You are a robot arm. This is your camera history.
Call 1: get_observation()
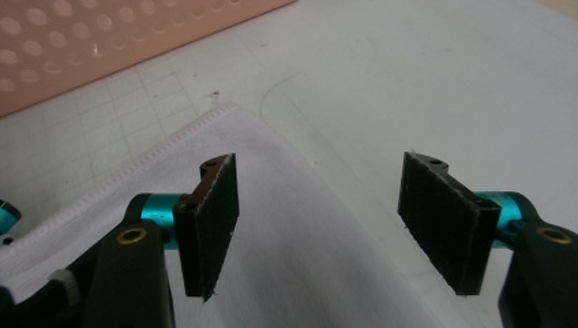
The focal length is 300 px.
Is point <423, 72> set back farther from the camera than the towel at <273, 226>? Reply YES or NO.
YES
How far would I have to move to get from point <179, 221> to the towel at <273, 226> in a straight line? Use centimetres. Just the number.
8
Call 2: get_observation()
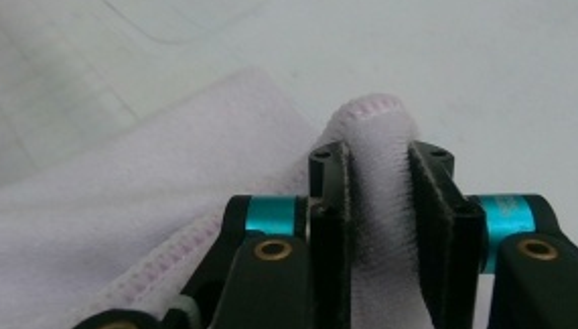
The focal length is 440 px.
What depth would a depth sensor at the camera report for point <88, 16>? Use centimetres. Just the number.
27
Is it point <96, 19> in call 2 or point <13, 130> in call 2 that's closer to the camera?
point <13, 130> in call 2
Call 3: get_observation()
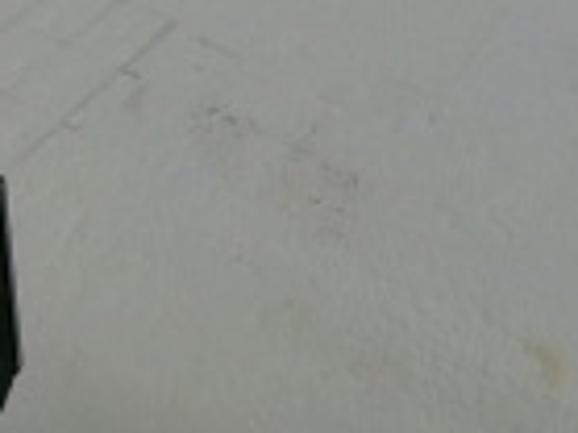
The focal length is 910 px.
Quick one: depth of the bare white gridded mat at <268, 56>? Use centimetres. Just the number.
24
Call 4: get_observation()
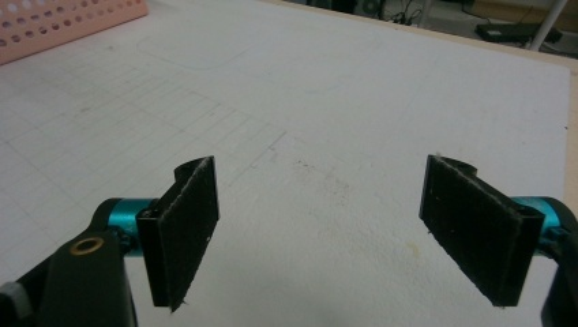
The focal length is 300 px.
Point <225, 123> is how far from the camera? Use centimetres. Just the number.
26
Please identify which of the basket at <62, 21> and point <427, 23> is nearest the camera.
basket at <62, 21>
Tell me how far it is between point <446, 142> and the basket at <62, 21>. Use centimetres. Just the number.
48
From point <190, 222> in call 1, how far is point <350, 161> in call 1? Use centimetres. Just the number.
11
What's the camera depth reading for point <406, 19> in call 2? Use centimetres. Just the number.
23
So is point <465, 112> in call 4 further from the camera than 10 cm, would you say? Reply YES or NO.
YES
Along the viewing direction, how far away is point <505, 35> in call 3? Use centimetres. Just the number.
25
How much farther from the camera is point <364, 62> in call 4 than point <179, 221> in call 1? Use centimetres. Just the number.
27
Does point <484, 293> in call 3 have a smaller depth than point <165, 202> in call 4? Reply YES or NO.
NO
